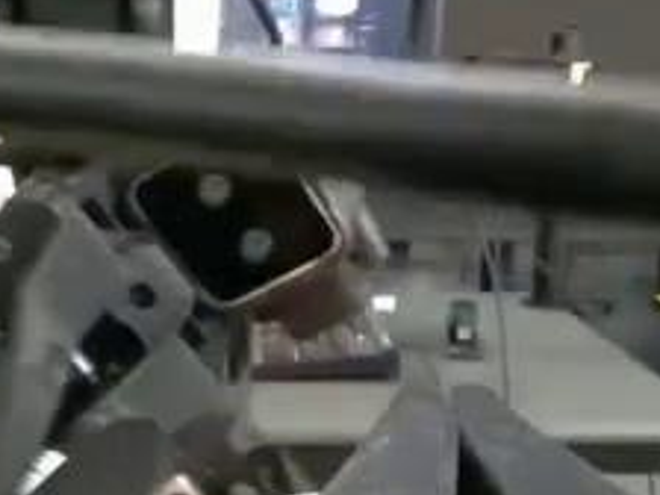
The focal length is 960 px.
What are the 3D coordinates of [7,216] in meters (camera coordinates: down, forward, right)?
(-0.007, 0.205, -0.068)

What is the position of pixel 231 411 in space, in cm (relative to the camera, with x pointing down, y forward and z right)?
(4.0, 23.3, -2.4)

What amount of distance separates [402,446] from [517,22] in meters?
3.15

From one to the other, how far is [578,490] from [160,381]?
0.504ft

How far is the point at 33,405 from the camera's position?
180 mm

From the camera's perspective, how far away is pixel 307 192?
24.5cm

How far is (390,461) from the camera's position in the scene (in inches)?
3.25

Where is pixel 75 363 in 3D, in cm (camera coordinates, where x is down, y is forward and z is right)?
(2.5, 20.2, -5.3)

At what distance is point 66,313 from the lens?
0.677 ft

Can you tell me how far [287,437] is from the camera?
0.87 metres

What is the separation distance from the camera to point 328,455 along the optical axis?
86.6cm

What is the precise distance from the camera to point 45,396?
18.5 centimetres

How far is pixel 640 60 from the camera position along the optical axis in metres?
3.10

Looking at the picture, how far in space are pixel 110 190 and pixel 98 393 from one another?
0.193ft

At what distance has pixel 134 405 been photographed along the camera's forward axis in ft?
0.69
